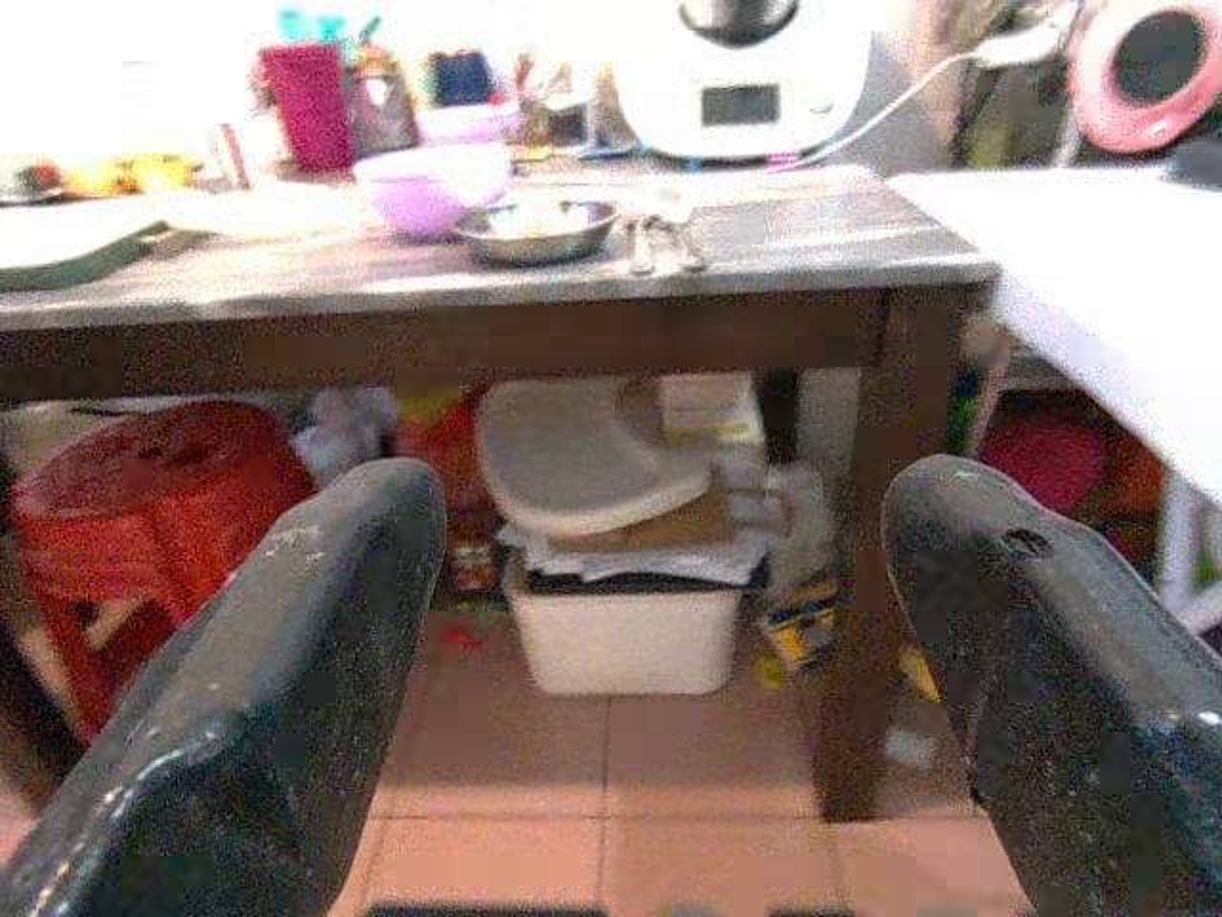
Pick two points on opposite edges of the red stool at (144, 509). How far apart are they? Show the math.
Actual size ≈ 33.2 cm
Edge pixels: (45, 620), (242, 402)
Apparent size = √((242 − 45)² + (620 − 402)²) = 294 px
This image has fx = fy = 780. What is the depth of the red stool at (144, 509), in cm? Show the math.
Distance = focal length × actual size / apparent size = 780 × 33.2 / 294 = 88.1 cm
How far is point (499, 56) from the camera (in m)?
1.098
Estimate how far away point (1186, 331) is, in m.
0.420
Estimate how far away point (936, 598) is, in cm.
8.7
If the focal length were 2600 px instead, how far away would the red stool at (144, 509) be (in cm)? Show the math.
Distance = focal length × actual size / apparent size = 2600 × 33.2 / 294 = 293.6 cm
